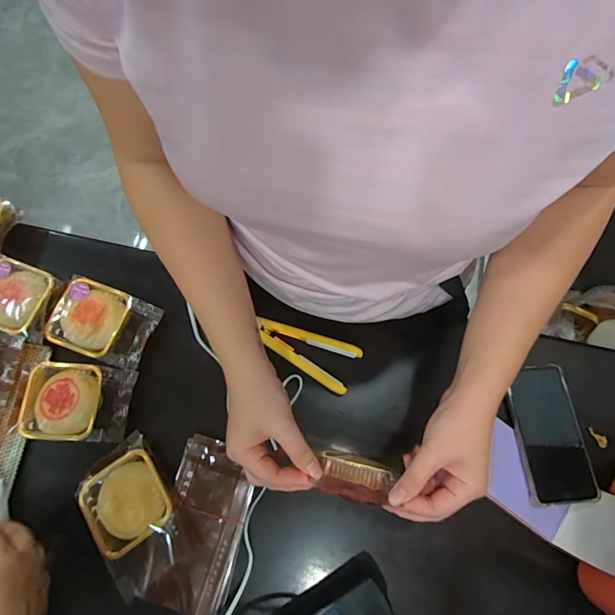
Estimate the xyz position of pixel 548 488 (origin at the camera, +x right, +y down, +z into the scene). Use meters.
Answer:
(0.307, 0.230, 0.501)

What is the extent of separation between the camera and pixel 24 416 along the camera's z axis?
467 mm

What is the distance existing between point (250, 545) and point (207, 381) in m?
0.197

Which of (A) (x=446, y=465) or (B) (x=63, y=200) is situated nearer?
(A) (x=446, y=465)

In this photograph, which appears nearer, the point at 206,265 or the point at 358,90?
the point at 358,90

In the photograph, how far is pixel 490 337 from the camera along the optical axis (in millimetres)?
350

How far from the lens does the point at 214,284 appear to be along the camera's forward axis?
0.365 meters

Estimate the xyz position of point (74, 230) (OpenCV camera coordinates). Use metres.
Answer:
(-0.827, -0.272, 1.395)

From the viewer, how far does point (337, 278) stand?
0.344 m

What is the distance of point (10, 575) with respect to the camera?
1.150ft

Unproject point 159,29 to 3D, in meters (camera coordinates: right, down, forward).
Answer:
(-0.070, -0.131, 0.185)

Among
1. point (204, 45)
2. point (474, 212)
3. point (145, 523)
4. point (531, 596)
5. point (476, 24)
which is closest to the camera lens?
point (476, 24)

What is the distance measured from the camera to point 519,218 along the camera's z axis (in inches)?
8.43

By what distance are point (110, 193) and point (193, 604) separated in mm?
1405

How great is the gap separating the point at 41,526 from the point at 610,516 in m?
0.653

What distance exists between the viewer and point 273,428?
346 mm

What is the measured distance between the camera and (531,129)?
180 millimetres

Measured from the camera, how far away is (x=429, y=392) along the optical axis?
0.498 m

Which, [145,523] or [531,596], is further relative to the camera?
[531,596]

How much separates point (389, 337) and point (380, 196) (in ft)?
1.050

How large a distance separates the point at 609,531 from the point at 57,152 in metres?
1.899

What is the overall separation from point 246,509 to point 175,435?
0.405ft

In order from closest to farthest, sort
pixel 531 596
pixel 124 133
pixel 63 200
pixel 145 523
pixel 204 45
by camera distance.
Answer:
pixel 204 45 < pixel 124 133 < pixel 145 523 < pixel 531 596 < pixel 63 200
